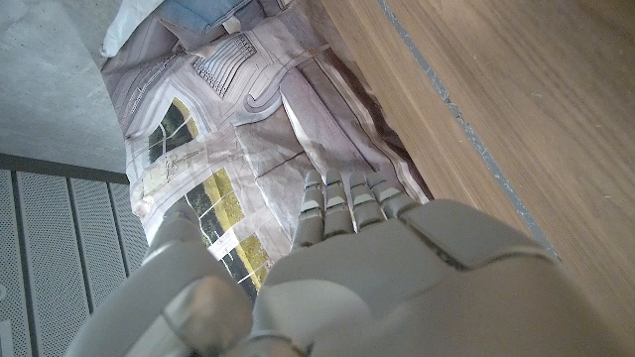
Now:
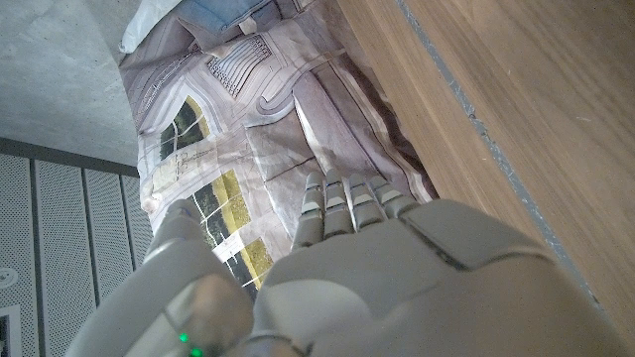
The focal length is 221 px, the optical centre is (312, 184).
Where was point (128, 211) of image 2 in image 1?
[118, 219]
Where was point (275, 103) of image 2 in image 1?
[262, 101]
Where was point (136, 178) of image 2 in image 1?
[125, 184]
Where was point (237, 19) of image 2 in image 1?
[221, 18]
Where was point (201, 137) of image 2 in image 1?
[190, 138]
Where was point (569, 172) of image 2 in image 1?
[530, 144]
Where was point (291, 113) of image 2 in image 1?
[279, 110]
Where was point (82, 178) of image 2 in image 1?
[68, 188]
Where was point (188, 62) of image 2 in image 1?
[172, 64]
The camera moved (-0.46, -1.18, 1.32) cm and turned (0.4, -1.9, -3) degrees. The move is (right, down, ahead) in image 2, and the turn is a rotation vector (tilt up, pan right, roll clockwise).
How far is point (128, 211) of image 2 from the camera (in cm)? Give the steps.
Match in image 1: (118, 219)
Lens distortion: small
With the camera's turn undone = (118, 219) rotated by (-0.4, 1.9, 3) degrees = (129, 210)
Disparity in x = 129 - 128 = 1 px, too small to triangulate
Estimated depth ≈ 140.3 cm
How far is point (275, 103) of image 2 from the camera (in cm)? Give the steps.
Match in image 1: (262, 101)
Lens distortion: small, but non-square pixels can throw off triangulation
Estimated depth ≈ 64.2 cm
